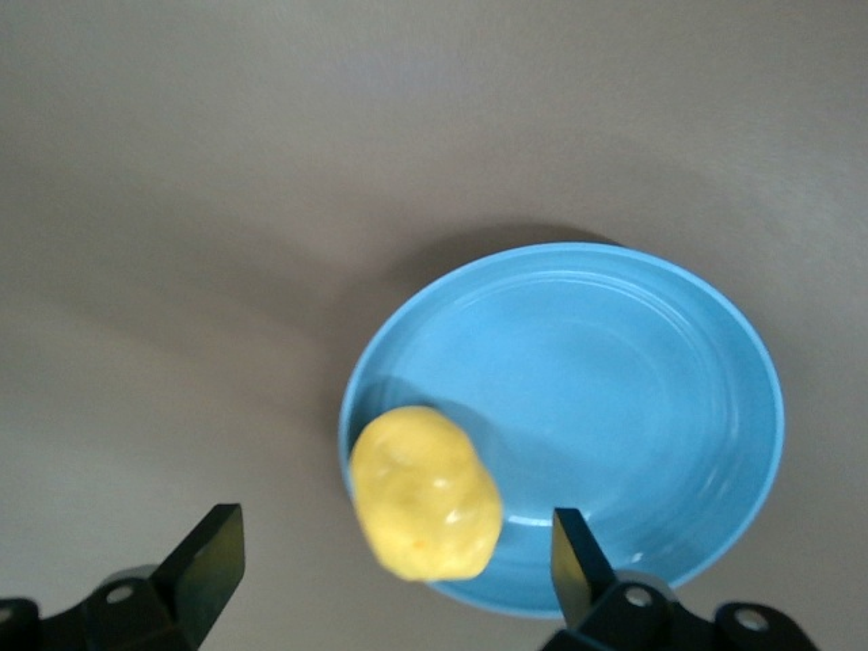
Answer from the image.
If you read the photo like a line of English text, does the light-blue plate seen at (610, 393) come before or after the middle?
After

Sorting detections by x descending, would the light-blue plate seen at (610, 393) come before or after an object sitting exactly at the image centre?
Before

